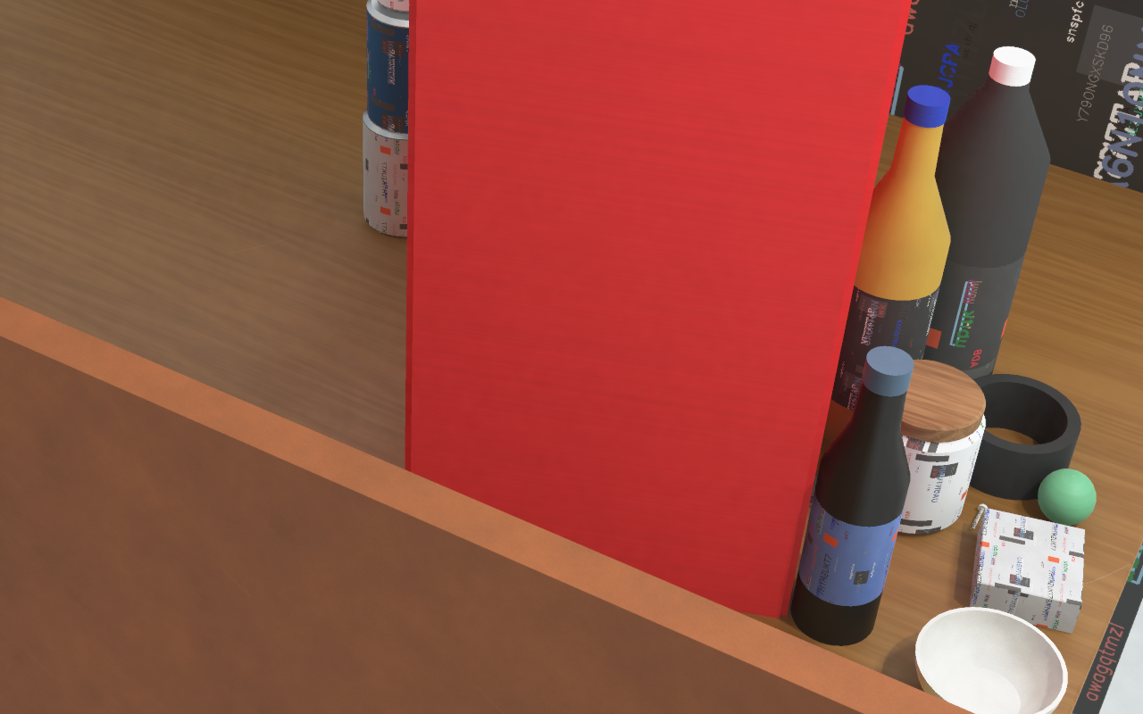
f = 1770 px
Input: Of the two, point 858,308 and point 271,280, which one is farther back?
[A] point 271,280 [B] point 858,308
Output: [A] point 271,280
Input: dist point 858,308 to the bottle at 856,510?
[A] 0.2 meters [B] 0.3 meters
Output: [A] 0.2 meters
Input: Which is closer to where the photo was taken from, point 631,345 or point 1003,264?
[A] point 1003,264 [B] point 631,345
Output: [B] point 631,345
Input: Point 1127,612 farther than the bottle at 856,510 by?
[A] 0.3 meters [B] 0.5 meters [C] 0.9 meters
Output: [C] 0.9 meters
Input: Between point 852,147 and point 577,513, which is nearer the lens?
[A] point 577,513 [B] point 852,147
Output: [B] point 852,147
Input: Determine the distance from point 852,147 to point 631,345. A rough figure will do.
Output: 0.2 meters
